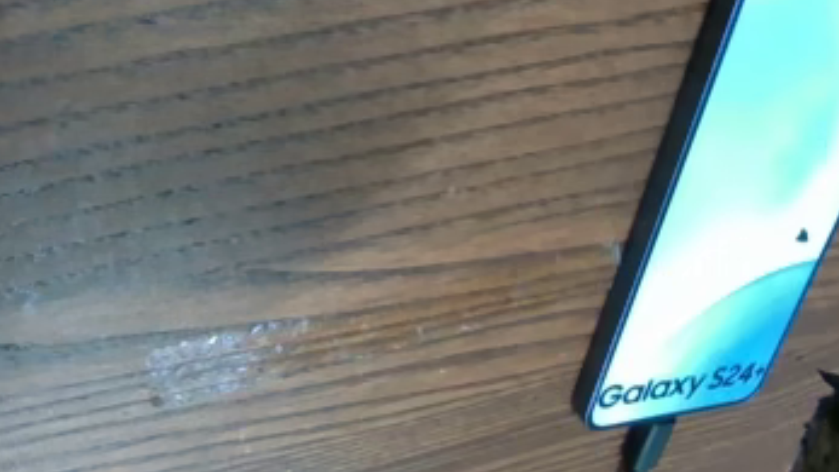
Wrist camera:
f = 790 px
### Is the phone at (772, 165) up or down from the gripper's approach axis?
down

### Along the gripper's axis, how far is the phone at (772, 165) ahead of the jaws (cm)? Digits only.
12.2

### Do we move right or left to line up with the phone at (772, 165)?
right

